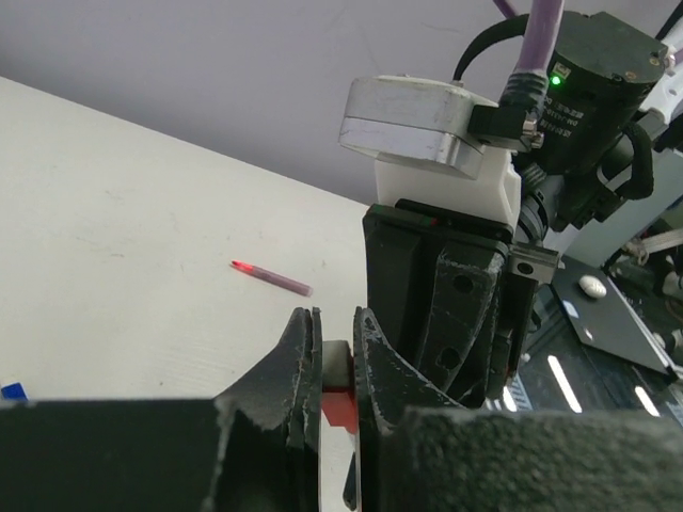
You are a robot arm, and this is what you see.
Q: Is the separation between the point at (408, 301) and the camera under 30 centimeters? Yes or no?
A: yes
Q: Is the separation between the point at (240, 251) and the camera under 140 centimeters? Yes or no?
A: yes
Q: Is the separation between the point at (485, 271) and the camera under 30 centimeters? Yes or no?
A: yes
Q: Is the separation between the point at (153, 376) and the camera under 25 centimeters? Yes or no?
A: no
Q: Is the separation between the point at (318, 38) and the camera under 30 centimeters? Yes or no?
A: no
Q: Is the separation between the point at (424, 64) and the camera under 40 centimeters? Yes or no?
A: no
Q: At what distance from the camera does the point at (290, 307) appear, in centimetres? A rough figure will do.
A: Roughly 55 centimeters from the viewpoint.
